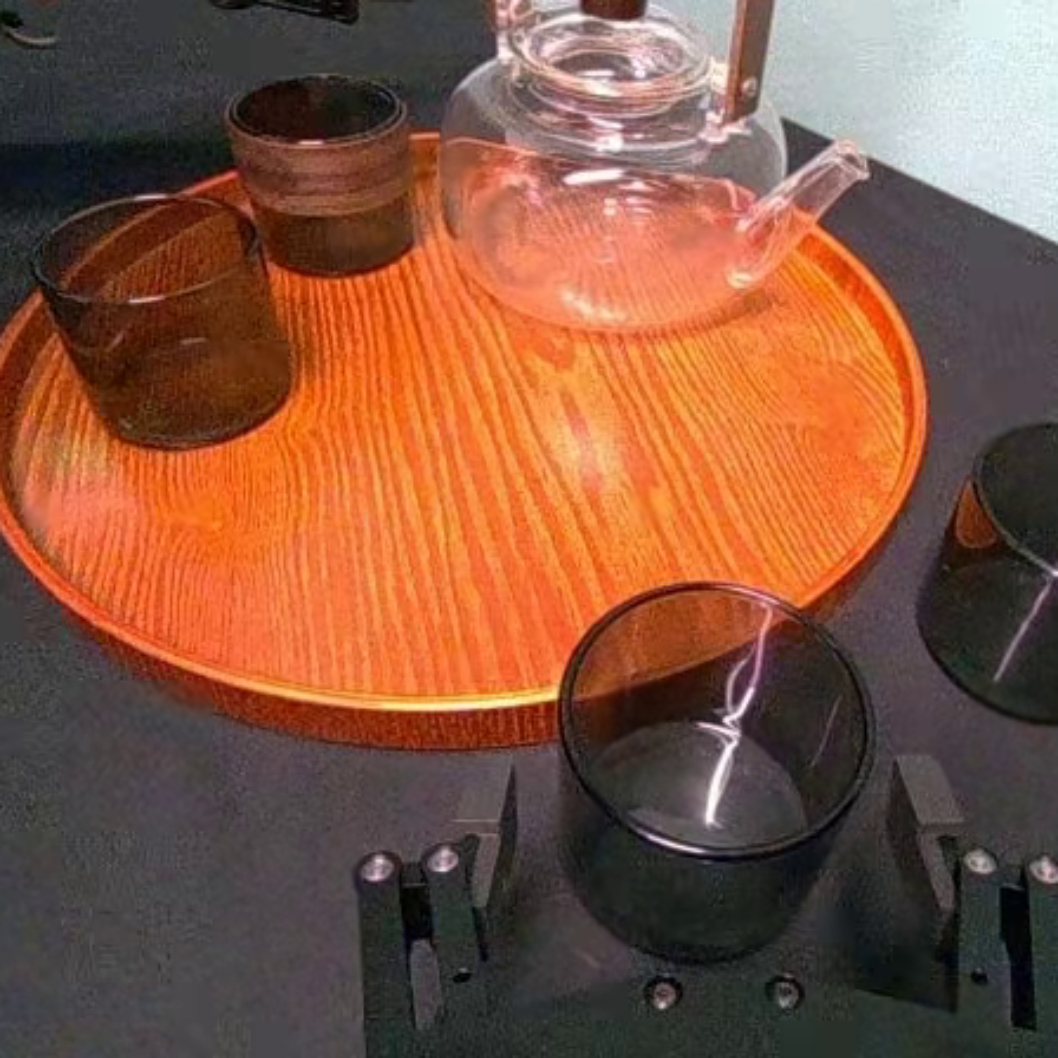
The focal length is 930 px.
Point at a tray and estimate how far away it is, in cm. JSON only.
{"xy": [456, 494], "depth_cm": 30.7}
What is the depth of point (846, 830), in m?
0.24
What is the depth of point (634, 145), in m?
0.33
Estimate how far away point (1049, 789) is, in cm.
24.9
